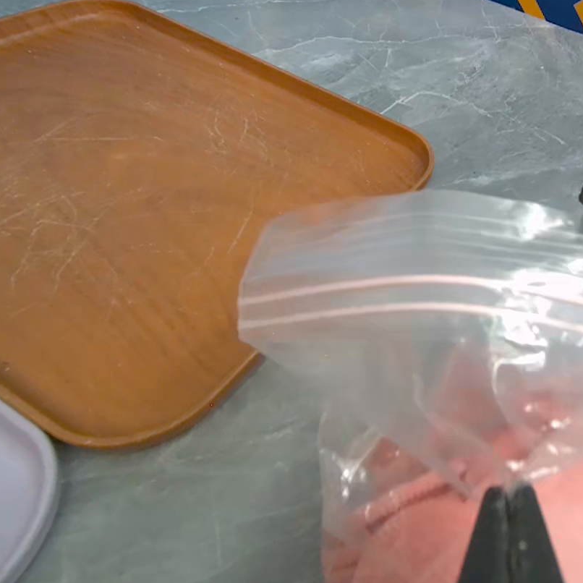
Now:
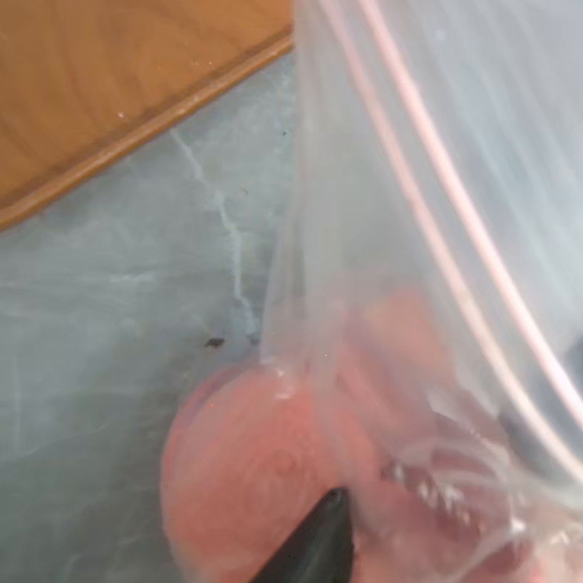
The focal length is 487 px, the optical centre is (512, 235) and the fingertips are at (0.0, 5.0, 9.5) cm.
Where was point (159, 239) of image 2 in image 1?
[292, 404]
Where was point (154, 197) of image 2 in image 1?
[285, 379]
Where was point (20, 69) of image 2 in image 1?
[203, 327]
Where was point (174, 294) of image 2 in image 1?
[305, 438]
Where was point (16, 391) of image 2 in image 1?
[216, 525]
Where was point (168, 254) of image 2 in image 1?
[298, 413]
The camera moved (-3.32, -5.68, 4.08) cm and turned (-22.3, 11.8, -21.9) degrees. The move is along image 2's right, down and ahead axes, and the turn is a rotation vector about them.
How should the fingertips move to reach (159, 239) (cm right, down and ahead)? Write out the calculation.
Match in image 1: (292, 404)
Lens distortion: small, but non-square pixels can throw off triangulation
Estimated depth ≈ 14.1 cm
Right of the camera = (x - centre x) * depth / focal length = (159 - 512) * 14.1 / 487 = -10.2 cm
Down from the camera = (y - centre y) * depth / focal length = (239 - 235) * 14.1 / 487 = 0.1 cm
From the fingertips = (right, down, depth) - fingertips = (-10.2, 0.1, 14.1) - (0.0, 5.0, 9.5) = (-10.2, -4.9, 4.6) cm
If I closed now, would that point be between the fingertips? no
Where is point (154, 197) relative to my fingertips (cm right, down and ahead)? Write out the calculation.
Match in image 1: (285, 379)
Lens distortion: small, but non-square pixels can throw off triangulation
Estimated depth ≈ 14.3 cm
Right of the camera = (x - centre x) * depth / focal length = (154 - 512) * 14.3 / 487 = -10.5 cm
Down from the camera = (y - centre y) * depth / focal length = (197 - 235) * 14.3 / 487 = -1.1 cm
From the fingertips = (right, down, depth) - fingertips = (-10.5, -1.1, 14.3) - (0.0, 5.0, 9.5) = (-10.5, -6.1, 4.8) cm
If I closed now, would that point be between the fingertips? no
